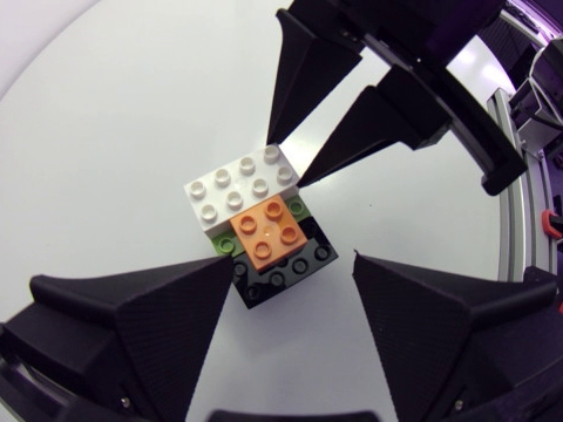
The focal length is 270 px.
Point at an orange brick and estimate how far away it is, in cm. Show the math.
Location: (265, 226)
Endpoints: (255, 206), (282, 257)
Apparent size = √((282 - 255)² + (257 - 206)²) = 58 px
True size ≈ 3.1 cm
Depth = focal length × true size / apparent size = 270 × 3.1 / 58 = 14.4 cm
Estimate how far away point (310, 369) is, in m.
0.170
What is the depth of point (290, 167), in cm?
15.7
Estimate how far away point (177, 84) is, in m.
0.273
